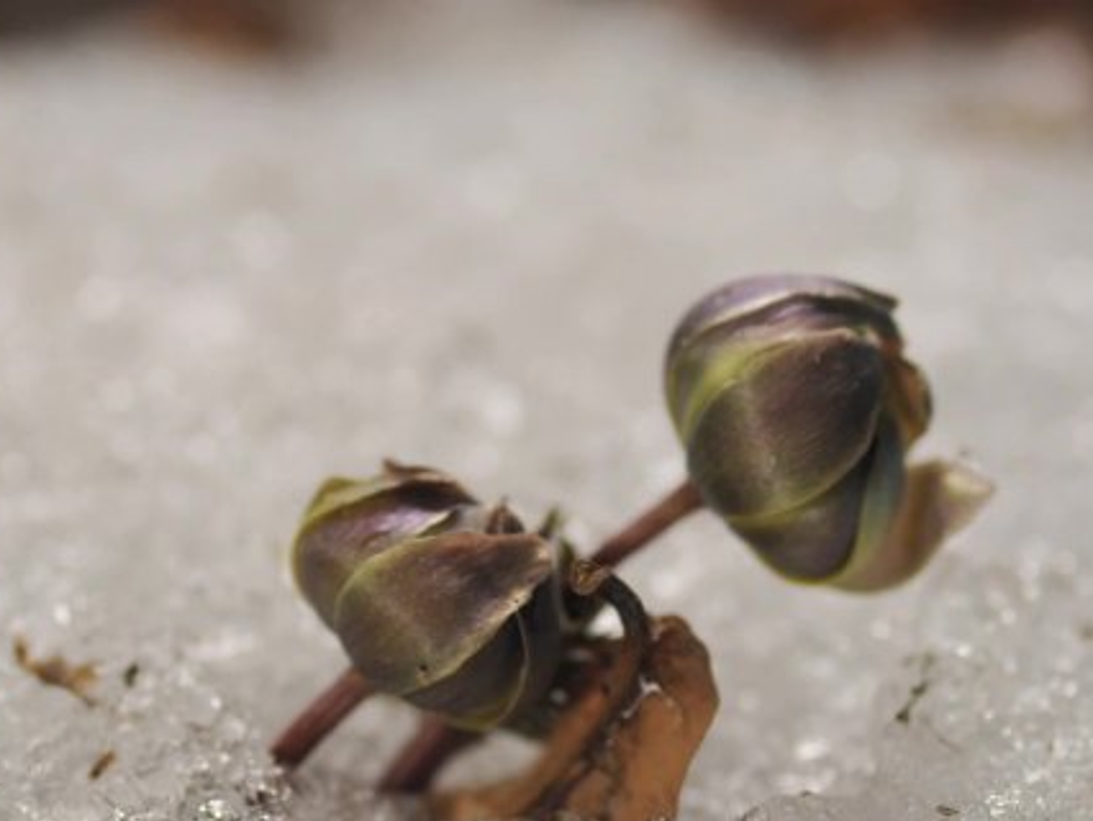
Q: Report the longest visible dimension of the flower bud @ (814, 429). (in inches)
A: 0.7 inches
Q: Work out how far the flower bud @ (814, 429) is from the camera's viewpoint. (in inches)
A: 6.3 inches
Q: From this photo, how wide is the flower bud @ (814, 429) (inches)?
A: 0.5 inches
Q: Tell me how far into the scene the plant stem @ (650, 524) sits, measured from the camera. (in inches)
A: 6.6 inches
